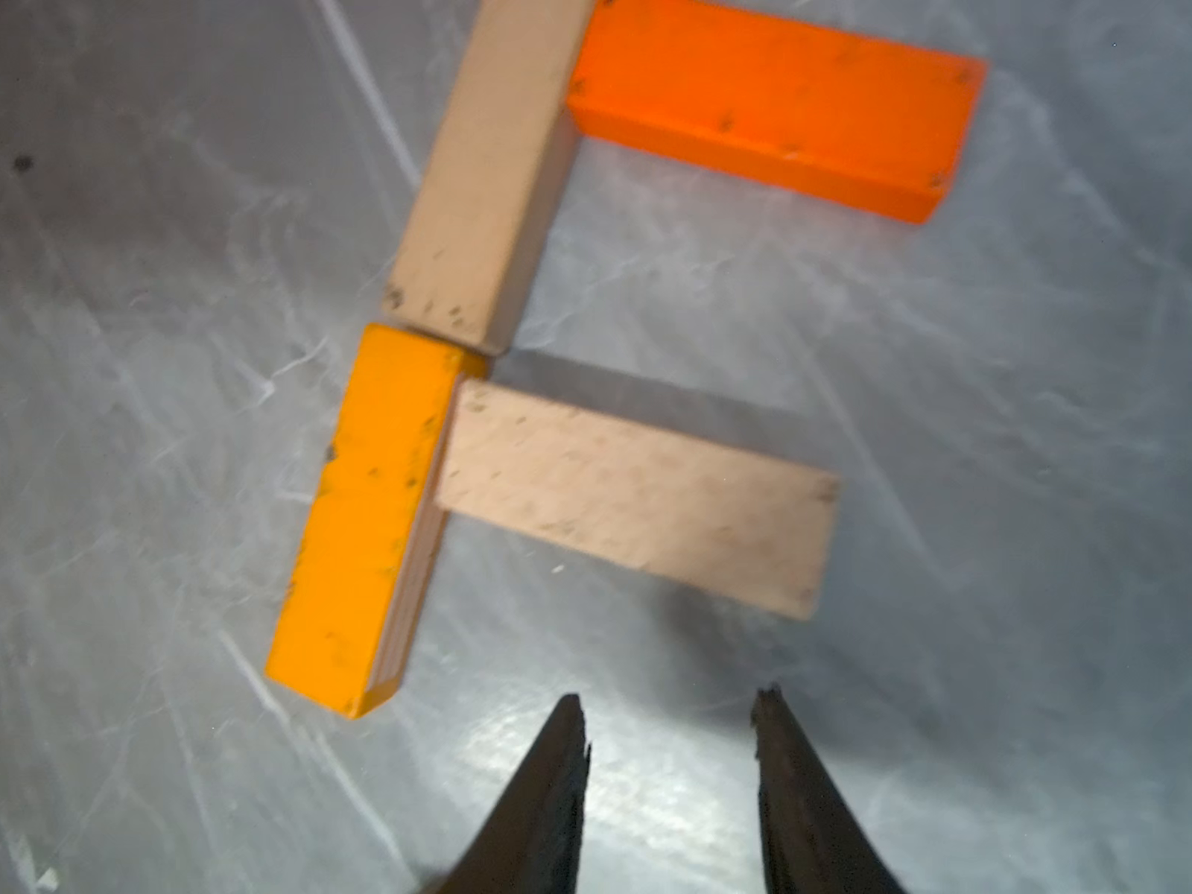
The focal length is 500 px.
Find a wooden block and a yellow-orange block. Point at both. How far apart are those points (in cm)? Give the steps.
Wooden block: pixel (714, 516), depth ≈ 10.7 cm
Yellow-orange block: pixel (377, 519), depth ≈ 12.1 cm
Difference across the image ≈ 8.0 cm
Depth difference = 12.1 − 10.7 = 1.4 cm
Straight-line distance = √(difference across the image² + depth difference²) = √(8.0² + 1.4²) = 8.1 cm
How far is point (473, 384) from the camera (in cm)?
11.8
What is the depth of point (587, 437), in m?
0.113
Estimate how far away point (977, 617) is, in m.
0.111
